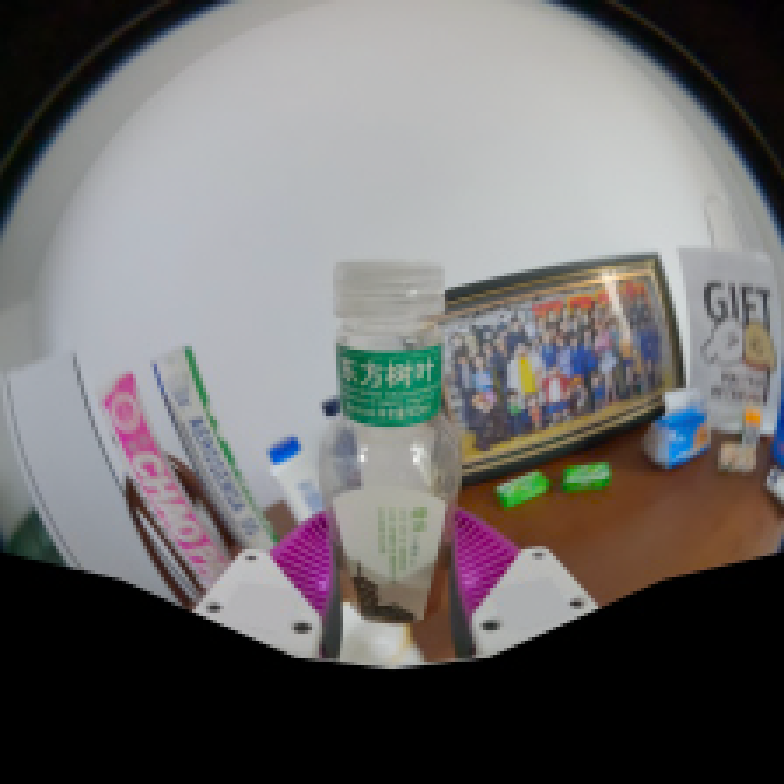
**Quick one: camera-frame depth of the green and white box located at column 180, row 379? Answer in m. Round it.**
0.33 m.

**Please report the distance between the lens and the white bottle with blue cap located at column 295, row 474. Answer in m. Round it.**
0.43 m.

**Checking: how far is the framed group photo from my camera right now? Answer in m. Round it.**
0.50 m.

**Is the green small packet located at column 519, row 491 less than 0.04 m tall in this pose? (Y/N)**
Y.

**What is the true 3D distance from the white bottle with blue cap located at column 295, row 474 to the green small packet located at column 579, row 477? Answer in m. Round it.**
0.44 m.

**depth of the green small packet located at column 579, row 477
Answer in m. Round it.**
0.40 m.

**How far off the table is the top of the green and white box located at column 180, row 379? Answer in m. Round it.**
0.38 m.

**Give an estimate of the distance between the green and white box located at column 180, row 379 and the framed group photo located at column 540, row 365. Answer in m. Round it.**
0.57 m.

